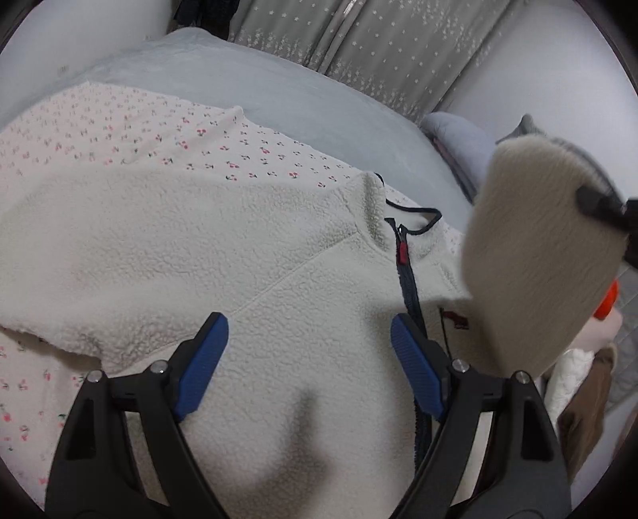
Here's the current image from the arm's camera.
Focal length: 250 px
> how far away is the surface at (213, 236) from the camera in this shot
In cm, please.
about 22.6 cm
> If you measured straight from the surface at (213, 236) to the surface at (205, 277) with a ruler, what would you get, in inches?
about 1.7 in
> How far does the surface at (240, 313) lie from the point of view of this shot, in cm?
about 19.7 cm
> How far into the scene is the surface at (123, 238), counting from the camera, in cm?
about 18.8 cm
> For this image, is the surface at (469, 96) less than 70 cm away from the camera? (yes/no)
no
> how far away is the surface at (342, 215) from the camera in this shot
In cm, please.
about 30.6 cm
